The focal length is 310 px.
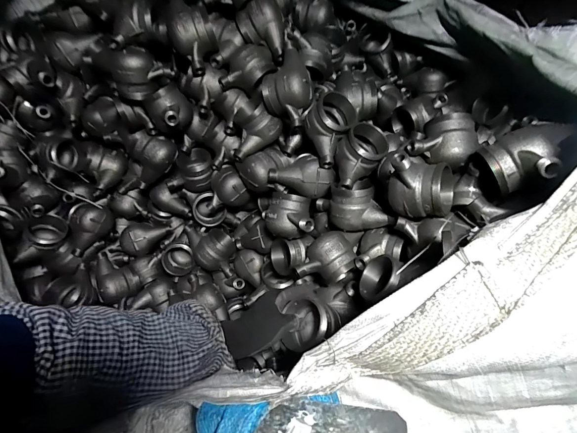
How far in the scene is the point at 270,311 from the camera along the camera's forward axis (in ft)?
1.492

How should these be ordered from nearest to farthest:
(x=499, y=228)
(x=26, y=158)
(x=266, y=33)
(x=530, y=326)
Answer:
(x=530, y=326) → (x=499, y=228) → (x=266, y=33) → (x=26, y=158)

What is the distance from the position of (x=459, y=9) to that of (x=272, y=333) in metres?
0.678

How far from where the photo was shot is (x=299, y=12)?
28.74 inches

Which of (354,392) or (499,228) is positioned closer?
(499,228)

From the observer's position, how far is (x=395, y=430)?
0.389 m

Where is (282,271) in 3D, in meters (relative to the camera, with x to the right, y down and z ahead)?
(-0.012, 0.109, 0.626)

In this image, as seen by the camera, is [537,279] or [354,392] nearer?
[537,279]

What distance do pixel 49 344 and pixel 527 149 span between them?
57.3 centimetres

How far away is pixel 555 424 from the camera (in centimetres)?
36.0

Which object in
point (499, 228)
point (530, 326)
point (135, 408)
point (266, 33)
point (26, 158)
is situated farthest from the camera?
point (26, 158)

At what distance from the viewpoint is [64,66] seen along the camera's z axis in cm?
69.0

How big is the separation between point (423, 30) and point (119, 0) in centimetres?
62.2

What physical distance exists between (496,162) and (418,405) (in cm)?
34.6

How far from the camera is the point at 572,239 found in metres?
0.300

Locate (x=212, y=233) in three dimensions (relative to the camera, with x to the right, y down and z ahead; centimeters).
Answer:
(-18.3, 4.1, 75.4)

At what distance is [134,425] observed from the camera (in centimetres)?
39.8

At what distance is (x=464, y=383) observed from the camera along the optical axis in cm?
35.0

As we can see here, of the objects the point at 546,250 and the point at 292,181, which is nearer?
the point at 546,250

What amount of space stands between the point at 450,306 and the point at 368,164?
1.036 ft

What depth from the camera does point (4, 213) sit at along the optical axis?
2.168 ft

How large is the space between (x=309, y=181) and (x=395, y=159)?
0.186 metres

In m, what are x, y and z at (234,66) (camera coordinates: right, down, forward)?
(-0.108, -0.298, 0.622)
